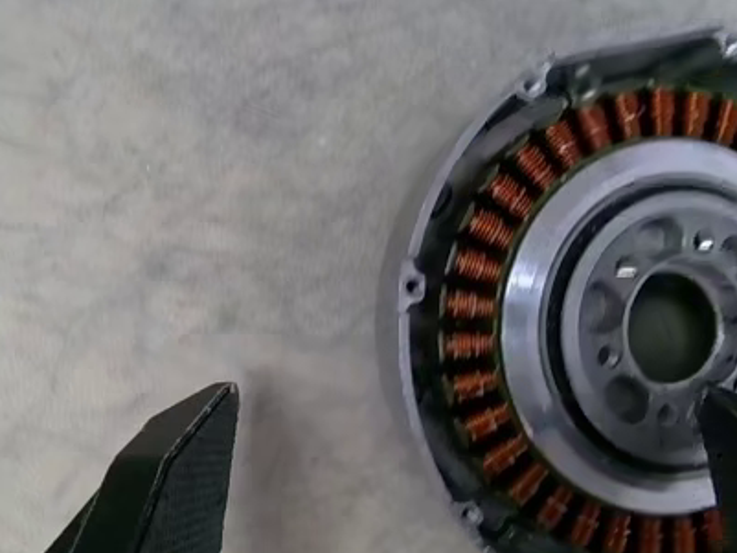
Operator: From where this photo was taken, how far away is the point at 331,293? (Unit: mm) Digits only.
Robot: 123
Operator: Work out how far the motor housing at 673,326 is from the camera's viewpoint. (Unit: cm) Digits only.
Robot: 11.4
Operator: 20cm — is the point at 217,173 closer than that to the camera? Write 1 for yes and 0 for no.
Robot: 1
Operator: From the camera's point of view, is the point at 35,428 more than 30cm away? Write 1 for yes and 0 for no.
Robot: 0
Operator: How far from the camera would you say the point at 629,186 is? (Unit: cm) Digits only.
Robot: 10.9
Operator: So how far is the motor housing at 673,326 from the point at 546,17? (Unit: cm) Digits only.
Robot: 6.1
